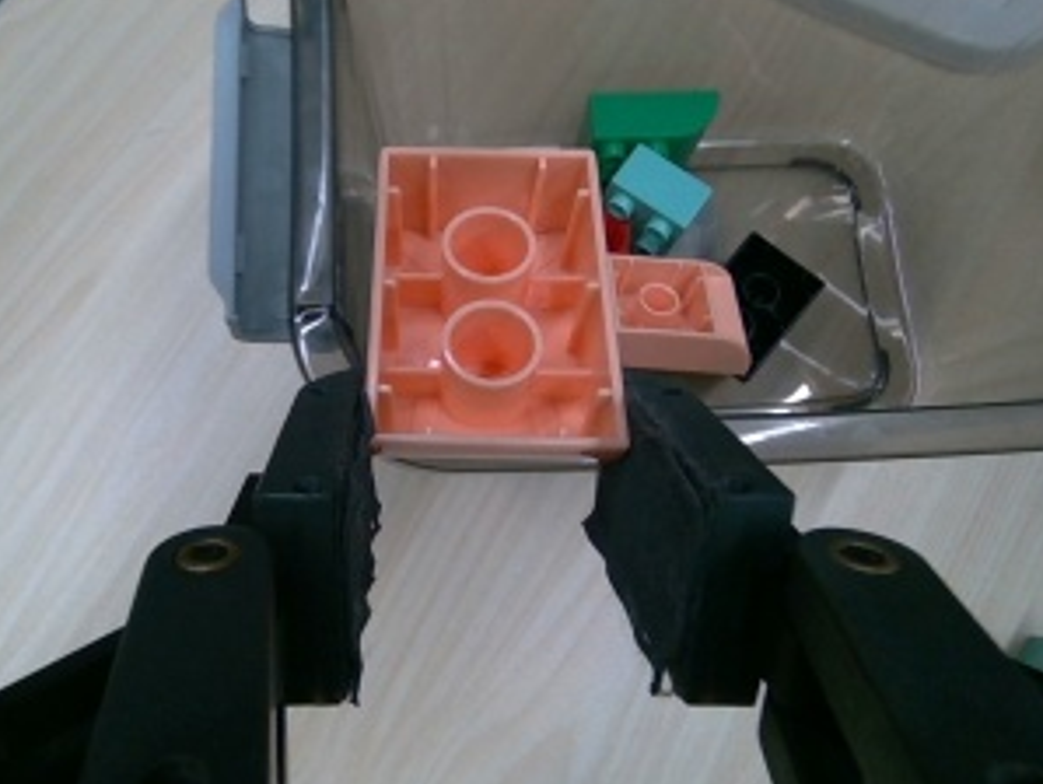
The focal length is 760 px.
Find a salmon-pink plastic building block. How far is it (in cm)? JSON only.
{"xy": [673, 292], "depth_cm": 24.8}
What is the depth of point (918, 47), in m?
0.314
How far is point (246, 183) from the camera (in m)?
0.185
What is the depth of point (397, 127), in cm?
31.5
